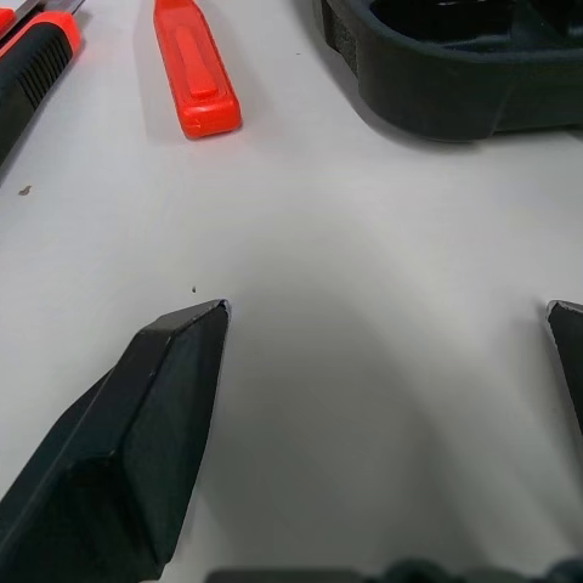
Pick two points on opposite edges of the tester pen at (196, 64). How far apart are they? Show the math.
Real span ≈ 1.7 cm
Edge pixels: (167, 73), (222, 58)
Span in the image = sqrt((222 - 167)^2 + (73 - 58)^2) = 57 px
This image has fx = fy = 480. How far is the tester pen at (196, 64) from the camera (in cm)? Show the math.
Depth = focal length * real span / span in the image = 480 * 1.7 / 57 = 14.3 cm
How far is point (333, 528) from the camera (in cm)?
8.1
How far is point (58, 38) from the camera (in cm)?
15.1
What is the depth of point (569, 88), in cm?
12.0
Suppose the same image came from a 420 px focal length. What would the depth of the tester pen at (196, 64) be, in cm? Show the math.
Depth = focal length * real span / span in the image = 420 * 1.7 / 57 = 12.5 cm
